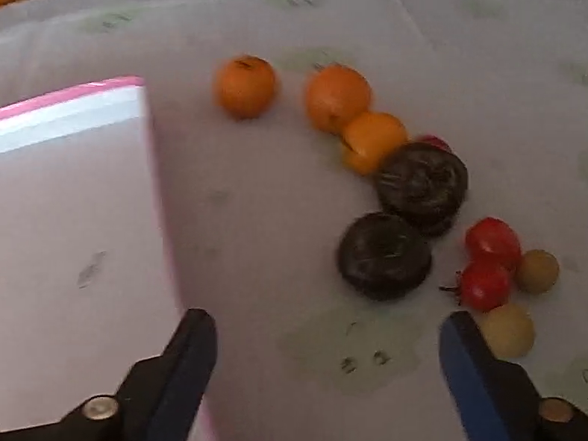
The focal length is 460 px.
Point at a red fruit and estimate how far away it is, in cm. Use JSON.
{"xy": [489, 240], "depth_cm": 23.5}
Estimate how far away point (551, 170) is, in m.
0.30
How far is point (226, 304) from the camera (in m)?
0.23
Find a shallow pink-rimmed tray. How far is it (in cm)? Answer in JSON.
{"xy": [16, 277], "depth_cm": 21.2}
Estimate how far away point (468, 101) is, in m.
0.34
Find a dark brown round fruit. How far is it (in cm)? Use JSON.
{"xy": [386, 260], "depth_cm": 22.1}
